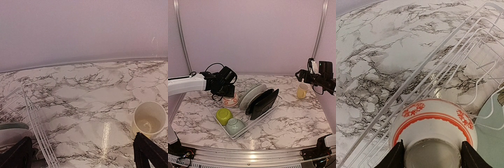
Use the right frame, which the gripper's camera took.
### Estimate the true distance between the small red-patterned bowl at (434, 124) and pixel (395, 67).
Roughly 186 millimetres.

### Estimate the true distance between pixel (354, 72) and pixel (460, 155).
Roughly 278 millimetres.

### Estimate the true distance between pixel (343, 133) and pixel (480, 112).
Roughly 306 millimetres.

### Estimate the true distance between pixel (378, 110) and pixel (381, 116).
Roughly 15 millimetres.

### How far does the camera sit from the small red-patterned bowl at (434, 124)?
Roughly 94 millimetres.

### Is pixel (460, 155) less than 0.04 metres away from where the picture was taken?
No.

